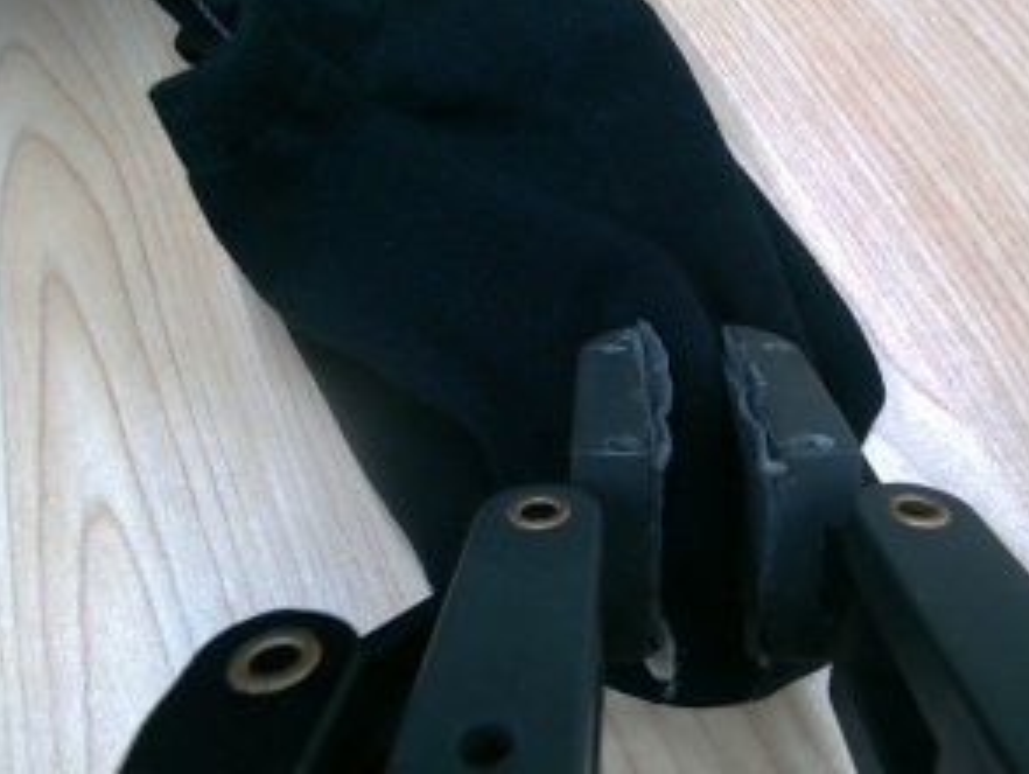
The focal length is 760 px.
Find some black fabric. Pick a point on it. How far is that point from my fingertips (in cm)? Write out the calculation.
Where the fingertips would meet: at (681, 397), depth ≈ 11.2 cm
Black fabric: at (481, 201), depth ≈ 11.9 cm
Forward = object depth − fingertip depth = 11.9 − 11.2 = 0.7 cm
Right of the fingertips ≈ -3.1 cm
Down from the fingertips ≈ -3.0 cm
Straight-line distance = √(forward² + right² + down²) = √(0.7² + (-3.1)² + (-3.0)²) = 4.4 cm
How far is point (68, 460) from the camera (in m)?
0.129
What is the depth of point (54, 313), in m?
0.141
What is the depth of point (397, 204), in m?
0.122
